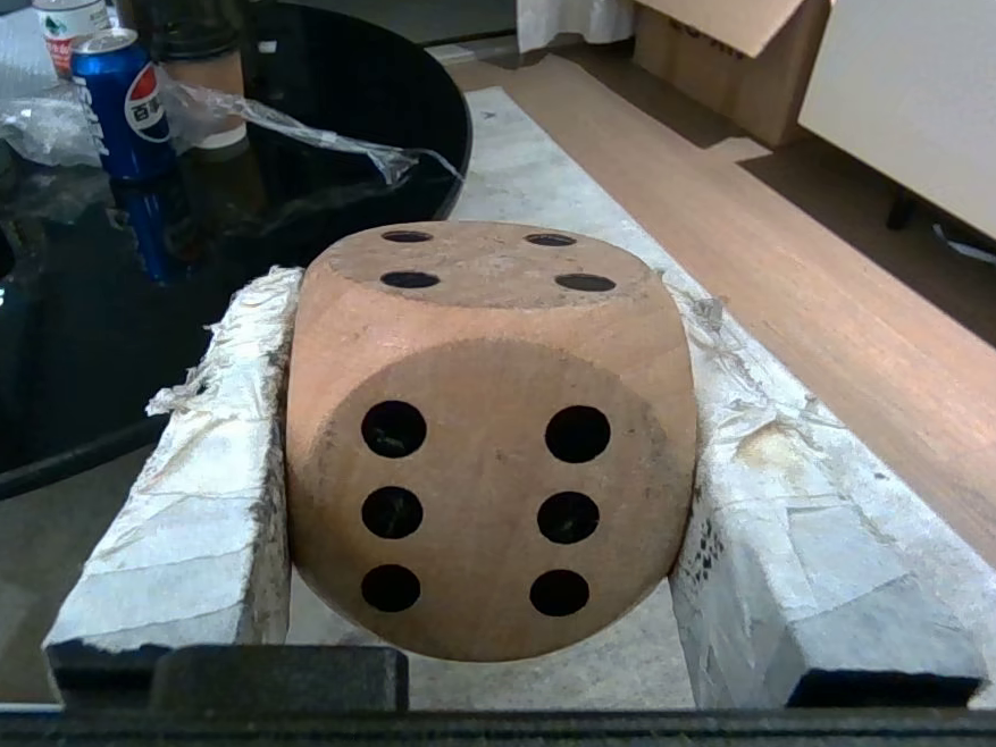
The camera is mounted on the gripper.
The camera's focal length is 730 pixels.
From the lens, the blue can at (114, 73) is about 586mm away.
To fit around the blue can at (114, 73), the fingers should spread 62mm.
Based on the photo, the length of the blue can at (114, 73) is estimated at 120mm.
